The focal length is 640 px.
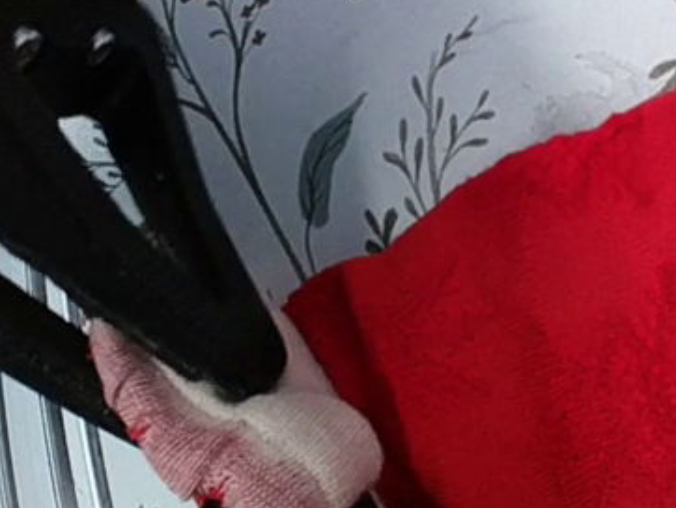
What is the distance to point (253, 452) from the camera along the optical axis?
0.083 meters

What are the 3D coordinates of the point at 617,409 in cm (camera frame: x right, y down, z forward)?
(3.7, 2.1, 7.7)

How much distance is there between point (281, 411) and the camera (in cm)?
8.6

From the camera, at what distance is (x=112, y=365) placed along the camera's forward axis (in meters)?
0.090

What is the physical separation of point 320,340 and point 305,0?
80 millimetres

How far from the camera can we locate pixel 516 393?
0.087m

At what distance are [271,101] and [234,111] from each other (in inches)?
0.43

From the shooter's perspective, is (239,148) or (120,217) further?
(239,148)

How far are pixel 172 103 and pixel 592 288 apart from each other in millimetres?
78

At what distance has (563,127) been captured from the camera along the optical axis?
0.104 metres

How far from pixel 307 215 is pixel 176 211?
32mm

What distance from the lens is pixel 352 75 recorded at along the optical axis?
13.0 cm

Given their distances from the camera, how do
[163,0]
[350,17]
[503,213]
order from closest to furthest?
[503,213] < [350,17] < [163,0]

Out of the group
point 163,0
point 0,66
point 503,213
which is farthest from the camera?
point 163,0

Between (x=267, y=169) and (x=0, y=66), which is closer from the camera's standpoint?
(x=0, y=66)

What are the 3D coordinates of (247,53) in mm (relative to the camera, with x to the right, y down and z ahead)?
(-22, -48, 147)

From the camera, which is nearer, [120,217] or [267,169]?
[120,217]

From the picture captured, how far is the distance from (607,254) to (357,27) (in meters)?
0.077

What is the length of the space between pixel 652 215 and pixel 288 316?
6.7 cm

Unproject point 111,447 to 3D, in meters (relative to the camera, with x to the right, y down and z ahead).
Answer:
(-0.055, 0.048, 0.145)

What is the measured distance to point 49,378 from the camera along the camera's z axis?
0.090 meters

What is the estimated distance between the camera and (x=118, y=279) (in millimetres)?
82

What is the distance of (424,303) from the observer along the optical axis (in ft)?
0.326
